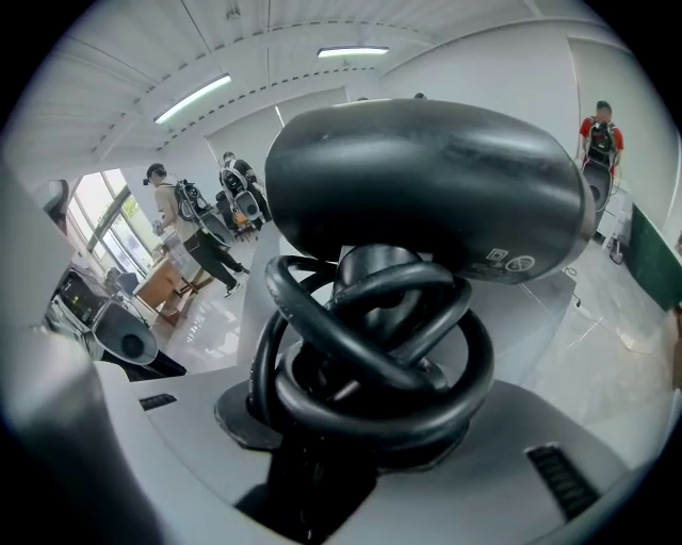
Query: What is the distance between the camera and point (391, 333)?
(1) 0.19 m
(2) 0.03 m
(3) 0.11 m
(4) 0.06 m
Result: 3
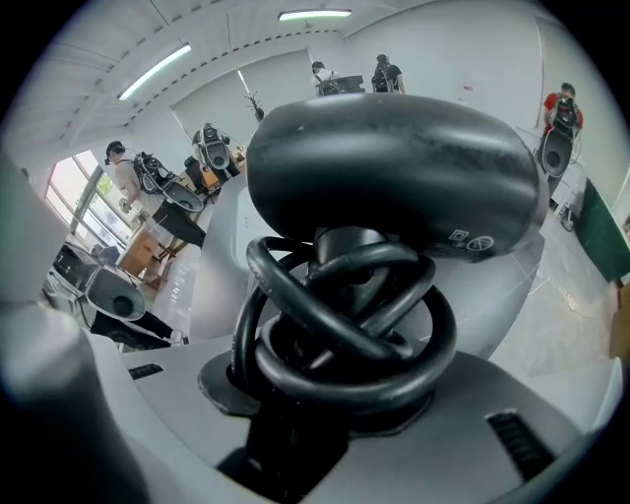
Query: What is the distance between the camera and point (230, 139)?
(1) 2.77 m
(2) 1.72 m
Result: 1
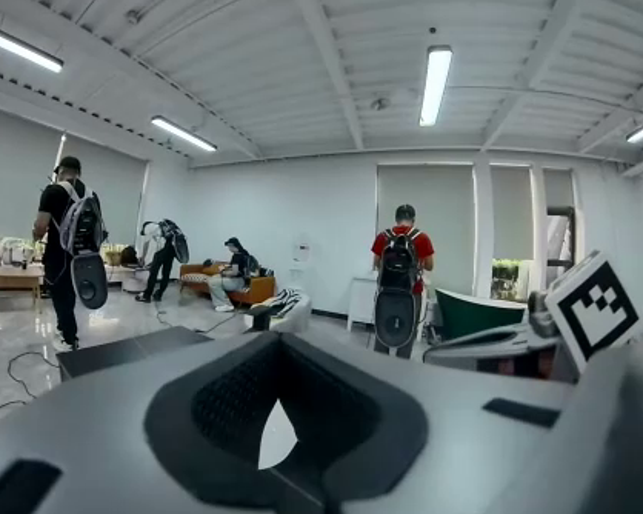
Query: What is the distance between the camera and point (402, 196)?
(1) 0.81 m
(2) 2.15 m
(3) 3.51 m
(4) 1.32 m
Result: 3
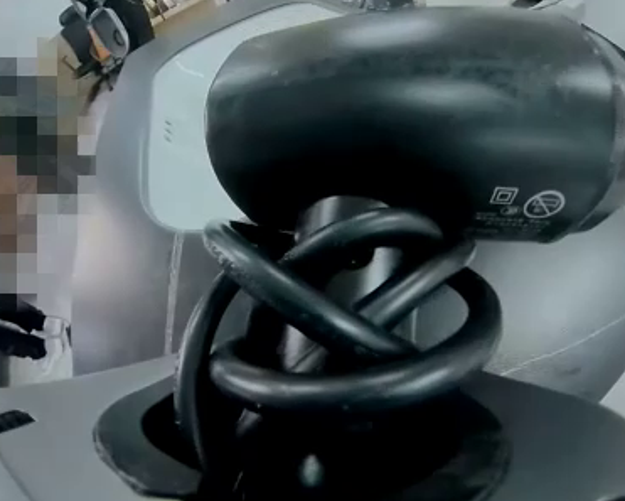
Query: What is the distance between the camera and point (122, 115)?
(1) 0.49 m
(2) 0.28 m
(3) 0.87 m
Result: 2
